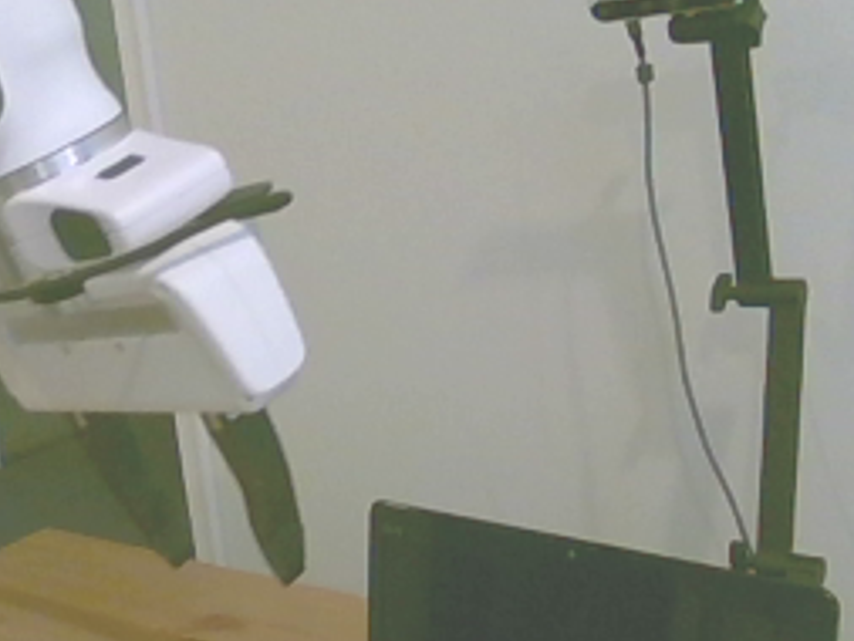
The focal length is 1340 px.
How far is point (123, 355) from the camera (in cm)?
59.9
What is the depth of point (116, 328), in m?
0.592
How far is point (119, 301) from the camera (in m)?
0.583
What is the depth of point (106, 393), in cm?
62.7
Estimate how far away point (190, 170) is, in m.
0.545
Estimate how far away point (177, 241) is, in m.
0.541
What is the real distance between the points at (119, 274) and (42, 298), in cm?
5.9
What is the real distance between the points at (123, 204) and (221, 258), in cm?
4.5
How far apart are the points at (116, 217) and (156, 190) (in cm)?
2.1
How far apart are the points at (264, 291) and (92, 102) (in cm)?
11.0
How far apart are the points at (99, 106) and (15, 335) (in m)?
0.143
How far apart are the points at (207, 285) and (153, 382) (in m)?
0.075
